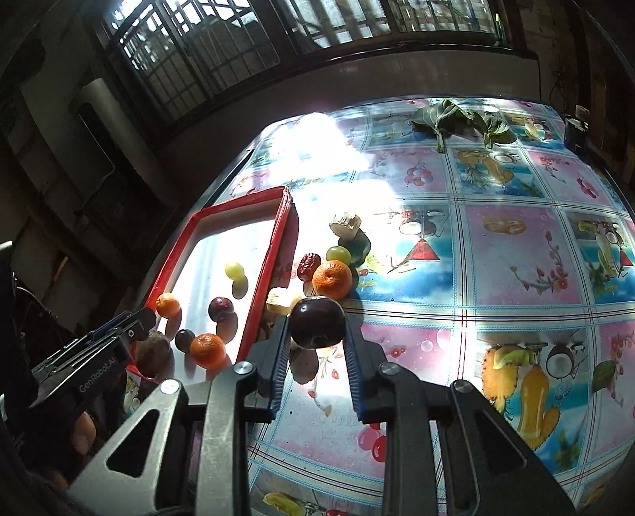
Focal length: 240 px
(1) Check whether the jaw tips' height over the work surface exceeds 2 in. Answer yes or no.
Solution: yes
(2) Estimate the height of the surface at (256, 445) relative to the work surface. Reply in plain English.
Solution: Its height is 0.0 in.
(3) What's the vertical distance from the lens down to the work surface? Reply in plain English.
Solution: It's 7.6 in up.
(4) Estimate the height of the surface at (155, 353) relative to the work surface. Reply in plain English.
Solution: It's 1.1 in up.
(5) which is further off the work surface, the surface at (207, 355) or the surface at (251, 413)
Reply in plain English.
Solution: It's the surface at (251, 413).
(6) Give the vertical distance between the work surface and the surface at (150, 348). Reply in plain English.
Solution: Its height is 1.4 in.
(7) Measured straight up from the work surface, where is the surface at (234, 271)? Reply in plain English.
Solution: It's 0.7 in up.
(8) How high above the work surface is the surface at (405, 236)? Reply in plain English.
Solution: Its height is 0.0 in.
